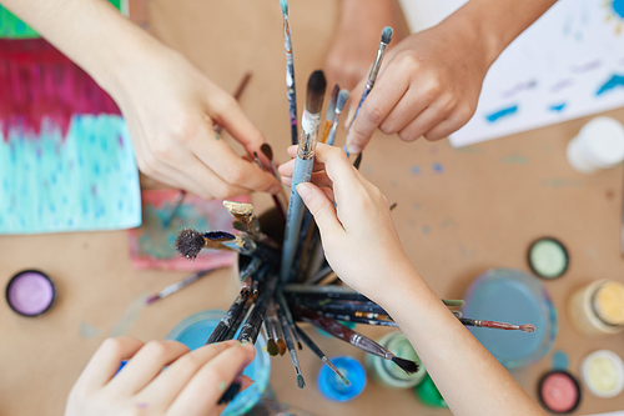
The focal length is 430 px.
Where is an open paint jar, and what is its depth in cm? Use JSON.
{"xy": [253, 370], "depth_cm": 39.4}
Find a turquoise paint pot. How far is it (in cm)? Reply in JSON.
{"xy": [514, 310], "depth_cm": 46.0}
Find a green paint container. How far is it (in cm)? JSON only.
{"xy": [390, 367], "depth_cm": 39.6}
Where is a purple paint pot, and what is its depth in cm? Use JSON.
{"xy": [30, 292], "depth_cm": 41.5}
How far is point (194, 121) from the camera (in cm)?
34.8
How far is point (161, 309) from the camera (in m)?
0.43
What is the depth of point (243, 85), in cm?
48.3
